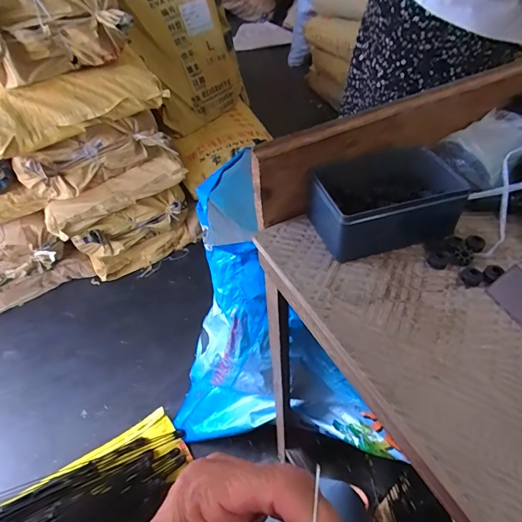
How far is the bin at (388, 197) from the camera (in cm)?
45.4
